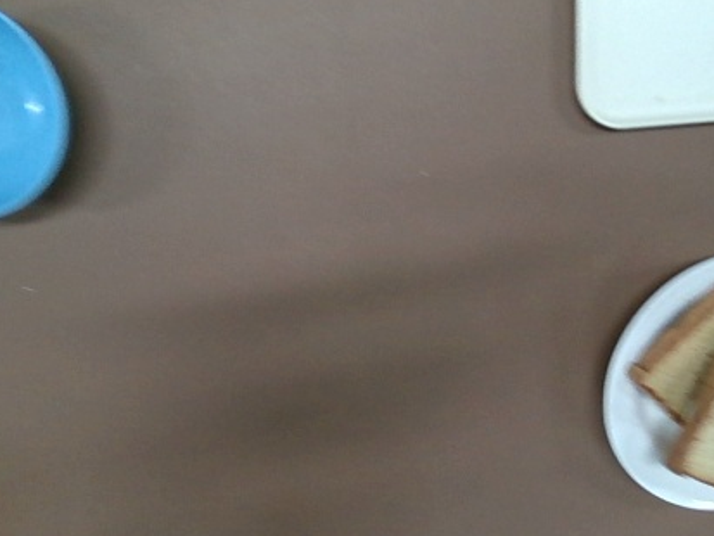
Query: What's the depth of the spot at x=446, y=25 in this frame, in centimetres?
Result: 48.6cm
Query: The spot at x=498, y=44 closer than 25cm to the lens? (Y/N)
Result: N
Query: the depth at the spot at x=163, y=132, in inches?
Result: 19.1in
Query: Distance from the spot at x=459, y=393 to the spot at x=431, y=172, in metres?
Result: 0.177m
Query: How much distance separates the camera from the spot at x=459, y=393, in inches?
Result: 21.1in
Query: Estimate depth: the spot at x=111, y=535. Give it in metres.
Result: 0.538m
